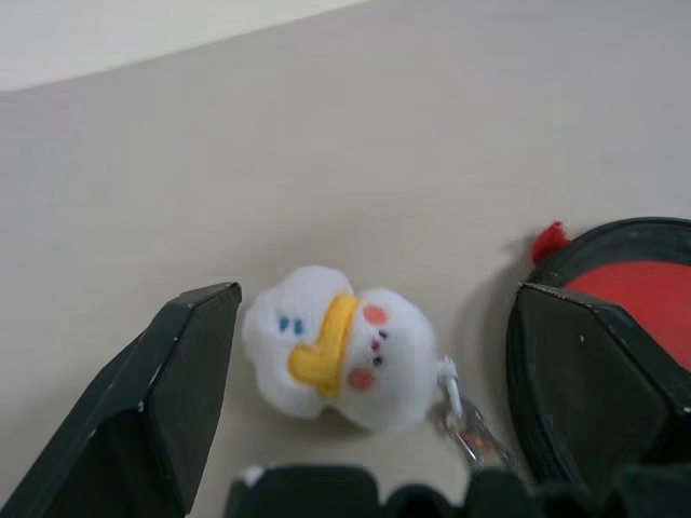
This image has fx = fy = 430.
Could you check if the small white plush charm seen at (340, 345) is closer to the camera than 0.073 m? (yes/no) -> no
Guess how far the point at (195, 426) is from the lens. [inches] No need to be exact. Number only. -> 3
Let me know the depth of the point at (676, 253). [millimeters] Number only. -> 187
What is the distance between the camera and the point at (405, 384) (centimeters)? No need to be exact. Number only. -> 13
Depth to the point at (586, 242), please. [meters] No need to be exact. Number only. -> 0.18
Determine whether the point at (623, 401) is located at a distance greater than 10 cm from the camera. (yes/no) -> no
